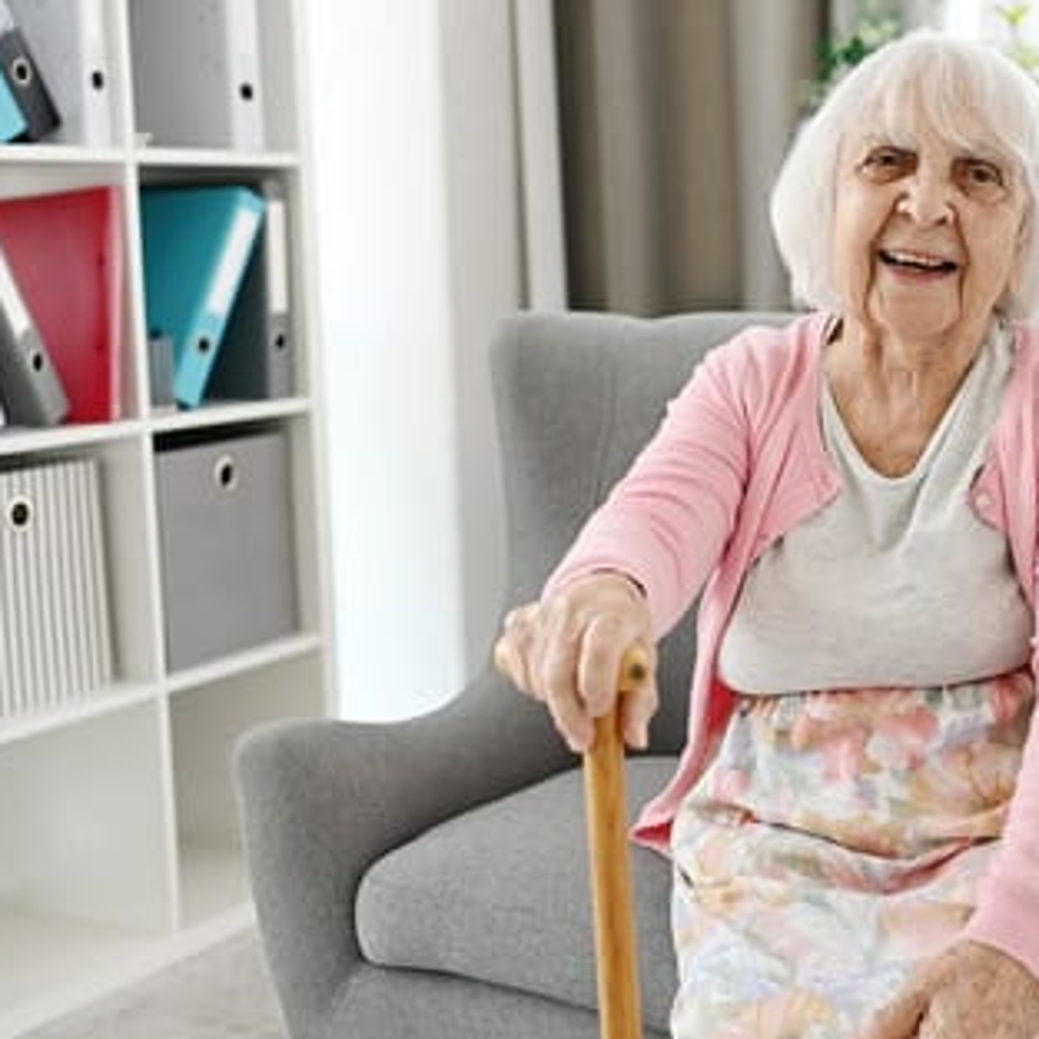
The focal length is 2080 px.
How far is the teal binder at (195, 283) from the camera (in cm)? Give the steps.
Endpoints: (185, 186), (194, 407)
Physical size ≈ 29.7 cm
Size in pixels = √((194 - 185)² + (407 - 186)²) = 221 px
Depth = focal length · physical size / size in pixels = 2080 · 29.7 / 221 = 279.5 cm
